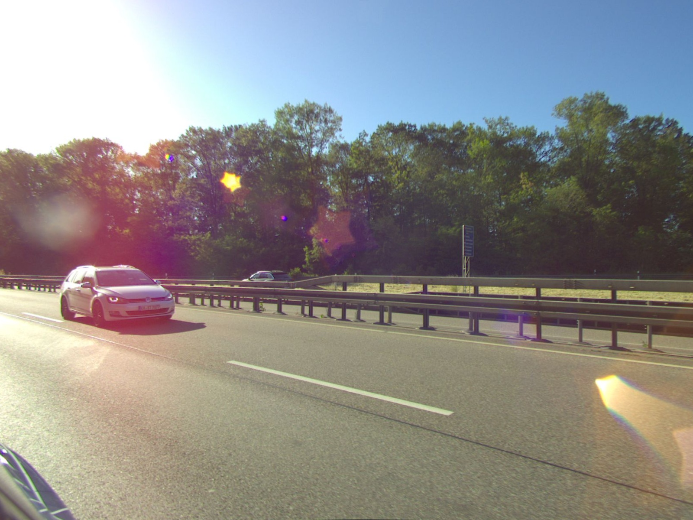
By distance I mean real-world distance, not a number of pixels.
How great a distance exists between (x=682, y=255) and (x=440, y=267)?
25523 millimetres

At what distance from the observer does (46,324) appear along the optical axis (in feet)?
39.4

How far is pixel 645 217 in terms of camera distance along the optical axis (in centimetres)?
5970

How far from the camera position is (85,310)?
1215cm

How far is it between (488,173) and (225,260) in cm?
4105

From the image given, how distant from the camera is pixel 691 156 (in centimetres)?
6642

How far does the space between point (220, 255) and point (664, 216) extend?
63681mm

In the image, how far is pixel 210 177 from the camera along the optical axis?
80.3m

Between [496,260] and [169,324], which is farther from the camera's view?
[496,260]

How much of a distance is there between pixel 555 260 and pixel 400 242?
19.7 m

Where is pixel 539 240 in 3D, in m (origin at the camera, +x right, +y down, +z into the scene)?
(21.50, -2.14, 46.96)

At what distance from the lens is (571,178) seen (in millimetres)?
52641

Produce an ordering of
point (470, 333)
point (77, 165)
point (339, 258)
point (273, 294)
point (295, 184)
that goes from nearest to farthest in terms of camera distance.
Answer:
point (470, 333) → point (273, 294) → point (339, 258) → point (295, 184) → point (77, 165)

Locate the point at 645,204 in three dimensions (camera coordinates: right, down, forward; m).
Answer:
(42.95, -7.75, 60.05)

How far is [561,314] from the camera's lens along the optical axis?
763 centimetres

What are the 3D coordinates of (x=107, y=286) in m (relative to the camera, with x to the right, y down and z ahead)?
(-7.07, 0.76, 13.16)

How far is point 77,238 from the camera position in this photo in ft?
253

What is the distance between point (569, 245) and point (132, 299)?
4756 cm

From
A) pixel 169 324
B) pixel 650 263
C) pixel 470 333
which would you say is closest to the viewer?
pixel 169 324

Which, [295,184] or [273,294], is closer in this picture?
[273,294]

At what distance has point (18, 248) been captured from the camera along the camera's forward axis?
83.0 meters

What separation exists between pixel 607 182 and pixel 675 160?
41.1 feet
